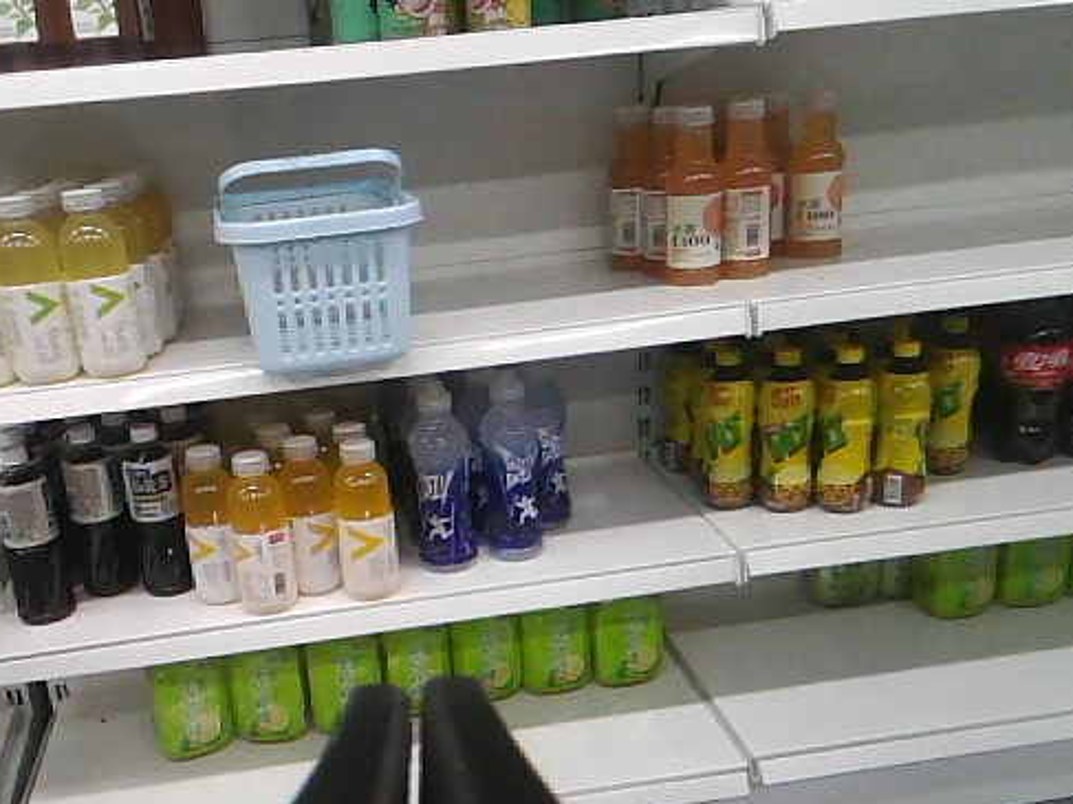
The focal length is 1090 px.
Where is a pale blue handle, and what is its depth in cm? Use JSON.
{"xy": [371, 155], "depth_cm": 100.9}
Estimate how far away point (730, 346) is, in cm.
135.1
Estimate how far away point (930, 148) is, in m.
1.499
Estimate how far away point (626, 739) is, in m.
1.397
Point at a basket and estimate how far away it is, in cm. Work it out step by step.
Pixel: (320, 252)
Edge pixels: (239, 271), (408, 253)
Size in pixels = √((408 − 239)² + (271 − 253)²) = 170 px
Physical size ≈ 16.1 cm
Distance from the camera = focal length × physical size / size in pixels = 1090 × 16.1 / 170 = 103.2 cm
